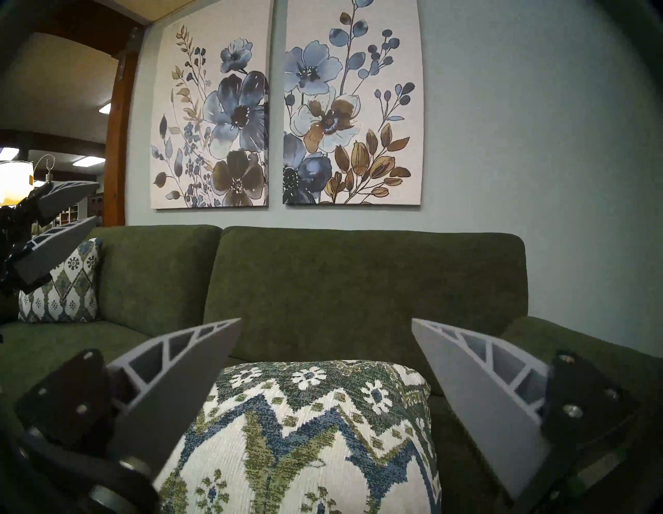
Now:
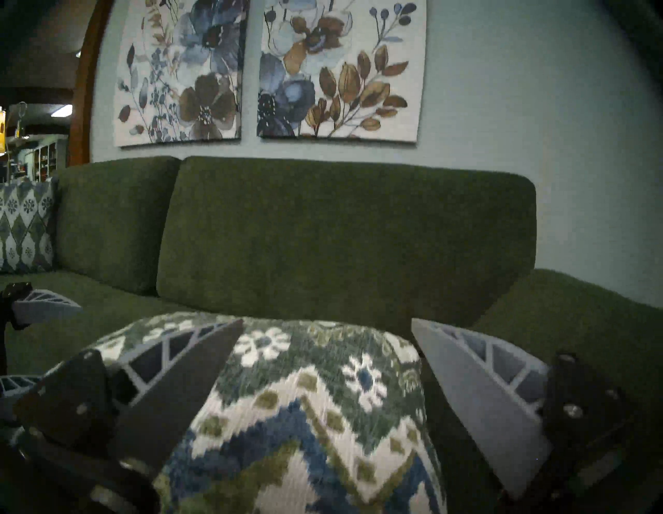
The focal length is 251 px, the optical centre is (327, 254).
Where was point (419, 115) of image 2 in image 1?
[421, 183]
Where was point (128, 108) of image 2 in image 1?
[164, 175]
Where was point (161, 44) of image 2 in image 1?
[193, 119]
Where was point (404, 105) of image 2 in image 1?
[408, 175]
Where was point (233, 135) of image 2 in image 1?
[262, 203]
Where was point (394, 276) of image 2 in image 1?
[406, 328]
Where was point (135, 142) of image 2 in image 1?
[171, 206]
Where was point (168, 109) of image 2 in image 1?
[202, 179]
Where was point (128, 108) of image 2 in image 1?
[163, 175]
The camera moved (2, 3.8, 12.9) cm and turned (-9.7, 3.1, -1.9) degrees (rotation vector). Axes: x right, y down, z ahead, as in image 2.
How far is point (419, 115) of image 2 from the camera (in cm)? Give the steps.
Match in image 1: (421, 183)
Lens distortion: too large to triangulate
Depth ≈ 81.9 cm
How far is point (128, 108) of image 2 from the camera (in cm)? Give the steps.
Match in image 1: (163, 175)
Lens distortion: too large to triangulate
Depth ≈ 108.4 cm
